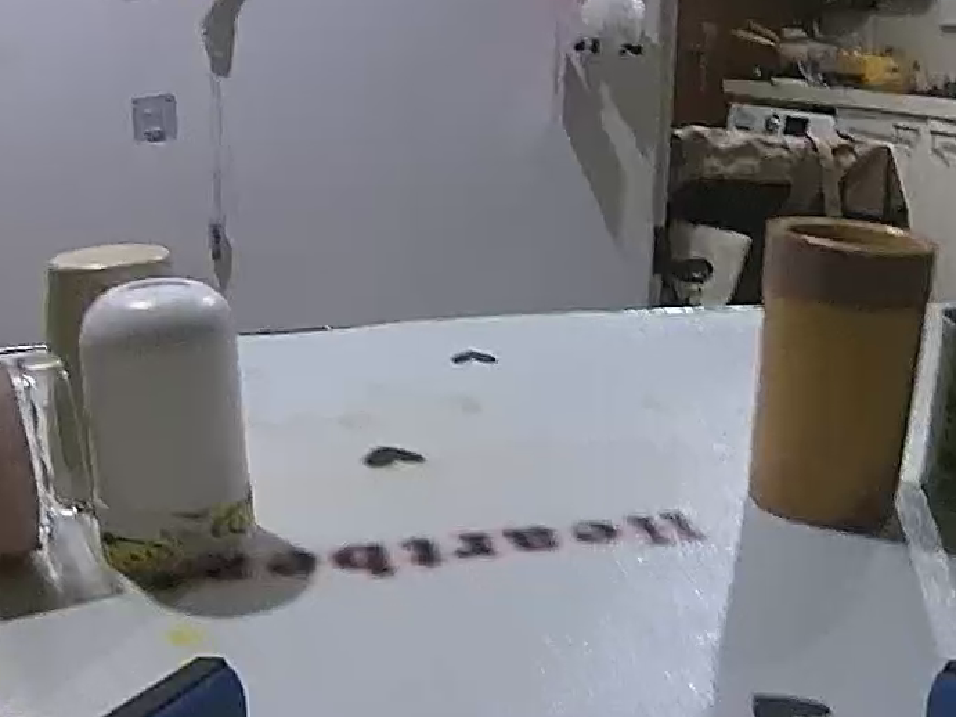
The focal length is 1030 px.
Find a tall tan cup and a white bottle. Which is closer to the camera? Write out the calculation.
Tall tan cup: at (846, 288), depth ≈ 39.3 cm
White bottle: at (161, 375), depth ≈ 34.8 cm
Comparison: 34.8 < 39.3
Closer: white bottle
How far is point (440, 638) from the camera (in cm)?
33.6
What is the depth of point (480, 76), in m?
1.26
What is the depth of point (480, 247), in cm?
133.4
